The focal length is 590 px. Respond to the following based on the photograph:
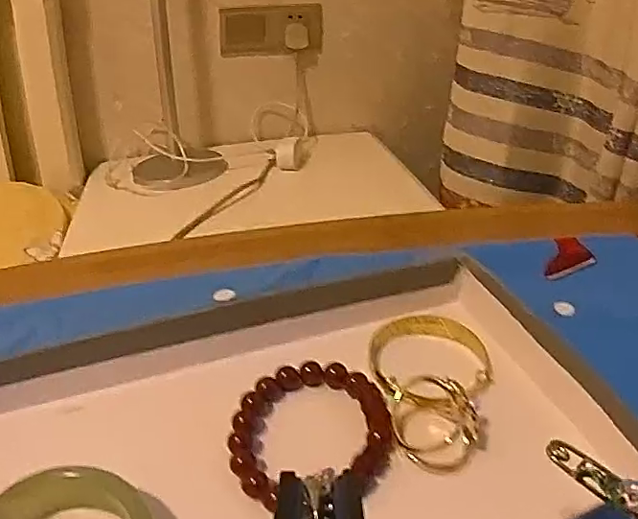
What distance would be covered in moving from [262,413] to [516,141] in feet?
2.106

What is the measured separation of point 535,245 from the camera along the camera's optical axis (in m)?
0.401

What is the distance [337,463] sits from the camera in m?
0.240

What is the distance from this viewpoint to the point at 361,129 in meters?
1.104

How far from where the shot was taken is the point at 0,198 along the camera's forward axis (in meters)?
0.869

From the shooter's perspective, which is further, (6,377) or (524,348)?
(524,348)

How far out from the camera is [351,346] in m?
0.304

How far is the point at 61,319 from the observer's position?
324 millimetres

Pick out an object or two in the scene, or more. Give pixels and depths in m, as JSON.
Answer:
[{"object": "grey tray", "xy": [601, 401], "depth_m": 0.237}]

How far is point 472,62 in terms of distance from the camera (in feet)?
2.619

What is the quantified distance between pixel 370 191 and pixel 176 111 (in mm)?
350

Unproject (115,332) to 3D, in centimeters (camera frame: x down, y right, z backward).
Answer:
(3.4, -10.0, -27.6)

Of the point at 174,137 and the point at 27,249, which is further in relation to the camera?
the point at 174,137

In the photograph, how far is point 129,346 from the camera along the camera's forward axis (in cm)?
27.9

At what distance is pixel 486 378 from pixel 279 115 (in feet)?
2.801

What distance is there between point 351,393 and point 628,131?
492 millimetres

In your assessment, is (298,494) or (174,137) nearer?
(298,494)

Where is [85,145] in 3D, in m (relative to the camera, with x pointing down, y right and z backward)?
(-0.215, -0.417, -0.999)
